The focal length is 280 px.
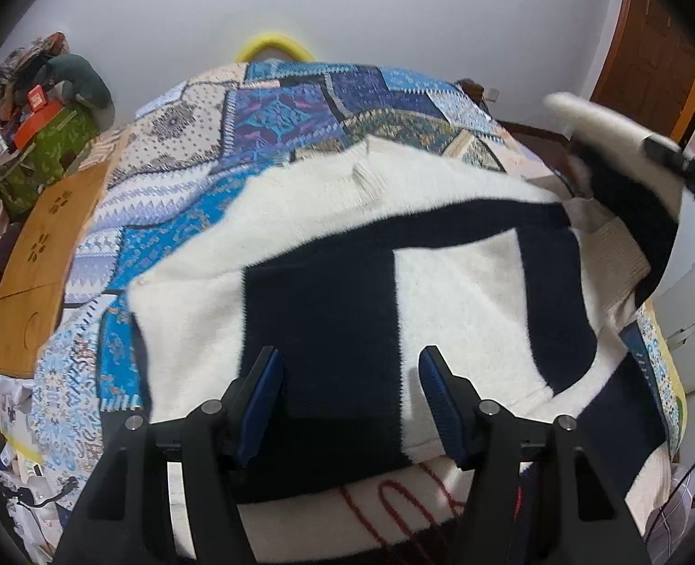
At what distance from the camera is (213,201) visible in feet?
0.924

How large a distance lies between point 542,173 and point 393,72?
16.96 inches

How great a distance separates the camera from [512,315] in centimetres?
16.4

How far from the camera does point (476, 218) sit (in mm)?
202

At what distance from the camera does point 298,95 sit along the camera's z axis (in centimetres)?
44.9

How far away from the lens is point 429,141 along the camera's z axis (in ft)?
0.938

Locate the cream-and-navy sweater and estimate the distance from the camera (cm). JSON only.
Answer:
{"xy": [456, 306], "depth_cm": 16.8}

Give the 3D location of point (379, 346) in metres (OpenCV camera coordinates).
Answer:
(0.017, 0.035, 0.150)

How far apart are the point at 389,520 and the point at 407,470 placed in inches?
1.05

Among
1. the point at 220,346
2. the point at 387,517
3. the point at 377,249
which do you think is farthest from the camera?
the point at 377,249

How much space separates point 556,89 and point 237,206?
224.6 centimetres

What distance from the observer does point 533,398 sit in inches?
5.25

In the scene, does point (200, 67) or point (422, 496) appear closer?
point (422, 496)

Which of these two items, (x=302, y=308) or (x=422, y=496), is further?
(x=302, y=308)

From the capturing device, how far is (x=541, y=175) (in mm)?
277

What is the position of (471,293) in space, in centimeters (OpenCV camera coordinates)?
(8.1, 0.7, 17.3)

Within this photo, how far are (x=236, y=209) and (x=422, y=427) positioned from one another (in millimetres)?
209

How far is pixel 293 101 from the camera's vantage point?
436mm
